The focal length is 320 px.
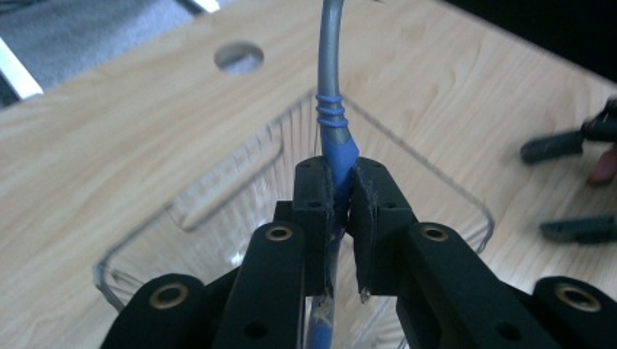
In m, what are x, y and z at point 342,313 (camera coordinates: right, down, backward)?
(0.021, 0.086, -0.196)

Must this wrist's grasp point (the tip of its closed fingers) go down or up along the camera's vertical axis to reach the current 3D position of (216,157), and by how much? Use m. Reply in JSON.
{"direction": "up", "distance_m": 0.021}

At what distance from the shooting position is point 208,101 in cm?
28.4

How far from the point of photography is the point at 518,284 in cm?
21.2

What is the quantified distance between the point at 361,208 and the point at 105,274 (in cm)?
7.7

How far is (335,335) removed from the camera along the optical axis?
0.620 ft

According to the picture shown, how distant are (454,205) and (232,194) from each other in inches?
6.19

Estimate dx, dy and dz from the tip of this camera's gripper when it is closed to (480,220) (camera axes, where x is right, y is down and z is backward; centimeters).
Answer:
(5.7, 1.0, -0.9)

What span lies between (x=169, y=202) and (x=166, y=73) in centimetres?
14.1

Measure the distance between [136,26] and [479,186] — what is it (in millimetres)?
1431

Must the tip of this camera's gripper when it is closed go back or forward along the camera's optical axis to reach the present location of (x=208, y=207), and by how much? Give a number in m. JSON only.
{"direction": "forward", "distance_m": 0.115}

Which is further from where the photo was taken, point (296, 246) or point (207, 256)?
point (207, 256)

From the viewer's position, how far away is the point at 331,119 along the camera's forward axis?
3.76 inches

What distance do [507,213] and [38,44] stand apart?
5.159 ft

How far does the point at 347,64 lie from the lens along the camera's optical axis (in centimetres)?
31.9

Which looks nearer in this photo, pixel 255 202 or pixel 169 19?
pixel 255 202

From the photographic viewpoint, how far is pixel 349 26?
0.354 m

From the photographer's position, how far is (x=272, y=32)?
1.115 ft

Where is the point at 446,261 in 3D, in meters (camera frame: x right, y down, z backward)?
(0.027, 0.017, -0.063)

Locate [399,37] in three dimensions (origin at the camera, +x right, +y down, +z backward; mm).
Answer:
(101, -153, -350)

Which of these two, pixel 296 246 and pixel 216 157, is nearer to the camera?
pixel 296 246

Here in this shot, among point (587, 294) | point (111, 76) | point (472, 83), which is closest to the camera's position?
point (587, 294)

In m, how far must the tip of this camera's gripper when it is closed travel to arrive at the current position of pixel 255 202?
0.128

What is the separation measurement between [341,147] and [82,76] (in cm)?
30.6

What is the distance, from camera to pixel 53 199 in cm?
22.6

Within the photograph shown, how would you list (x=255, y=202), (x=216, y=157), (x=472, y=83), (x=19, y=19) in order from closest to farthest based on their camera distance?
1. (x=255, y=202)
2. (x=216, y=157)
3. (x=472, y=83)
4. (x=19, y=19)

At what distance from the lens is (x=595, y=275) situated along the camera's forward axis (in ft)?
0.715
